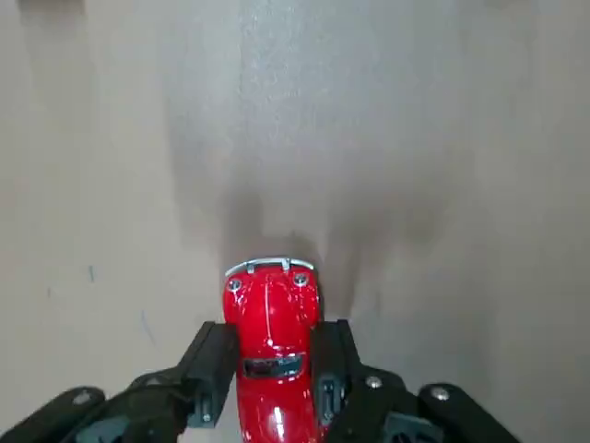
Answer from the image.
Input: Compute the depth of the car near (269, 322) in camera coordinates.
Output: 14.7 centimetres
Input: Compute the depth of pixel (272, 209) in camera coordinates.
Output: 17.4 centimetres
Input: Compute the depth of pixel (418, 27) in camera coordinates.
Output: 15.4 centimetres
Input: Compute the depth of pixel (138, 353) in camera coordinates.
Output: 19.5 centimetres
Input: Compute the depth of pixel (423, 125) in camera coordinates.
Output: 16.2 centimetres
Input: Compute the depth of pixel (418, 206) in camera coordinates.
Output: 16.9 centimetres
